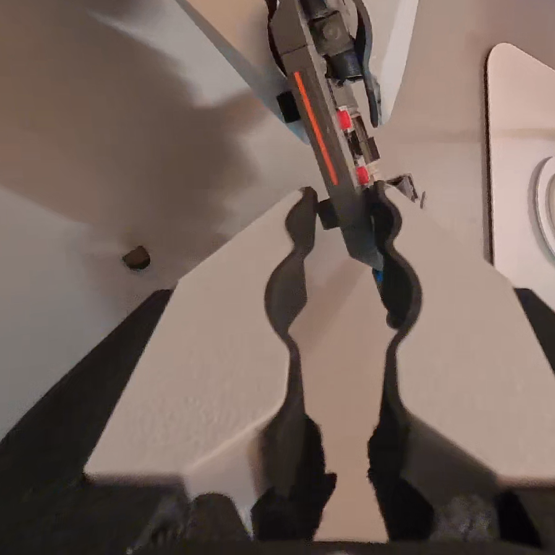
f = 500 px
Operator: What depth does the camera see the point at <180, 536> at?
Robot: Its depth is about 6.8cm.
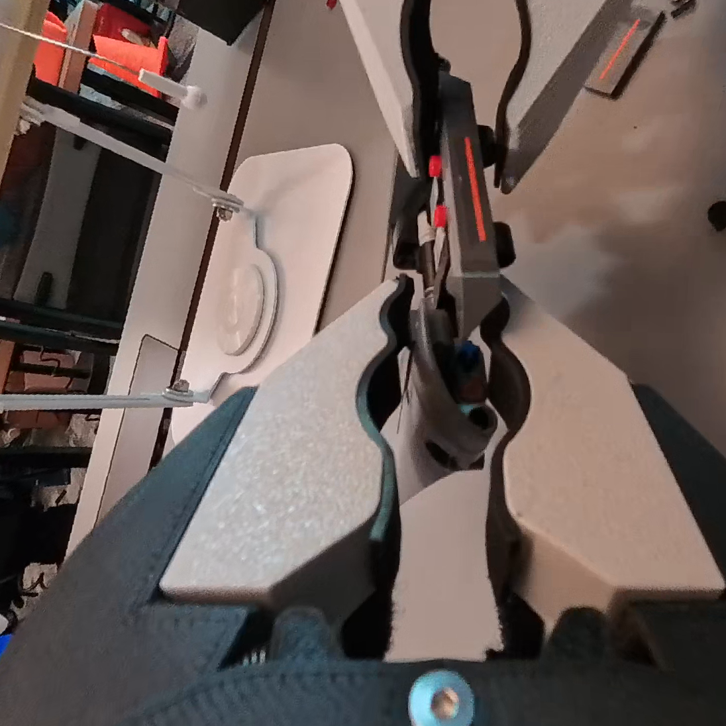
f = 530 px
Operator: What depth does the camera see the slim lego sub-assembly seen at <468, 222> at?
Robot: Its depth is about 10.3cm.
